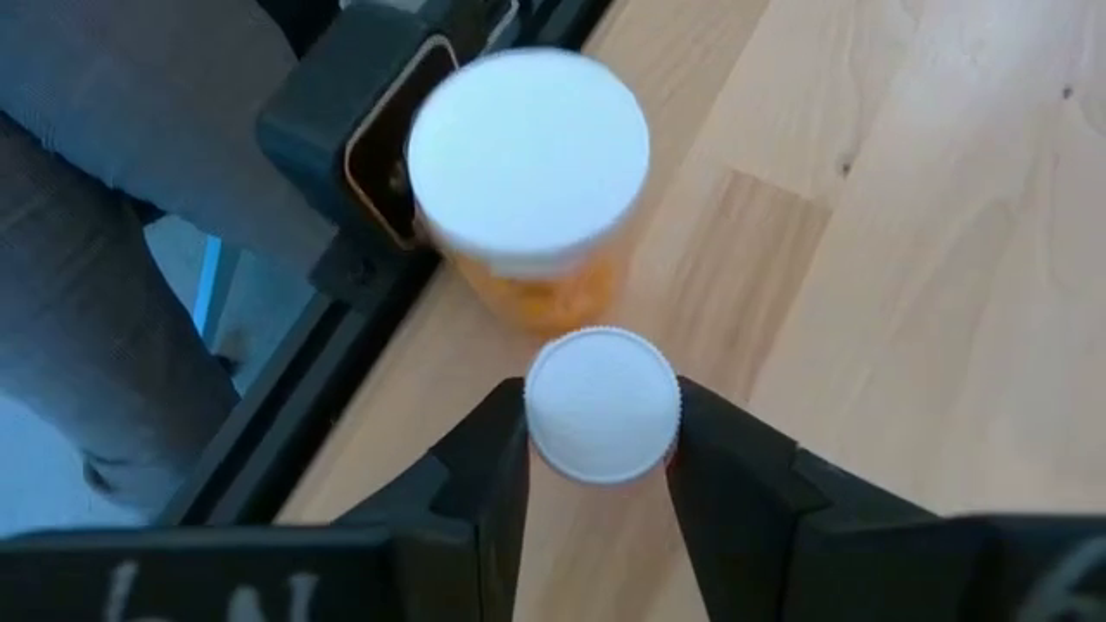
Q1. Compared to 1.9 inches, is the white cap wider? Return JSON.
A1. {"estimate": false}

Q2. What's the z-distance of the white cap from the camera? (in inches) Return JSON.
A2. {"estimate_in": 3.6}

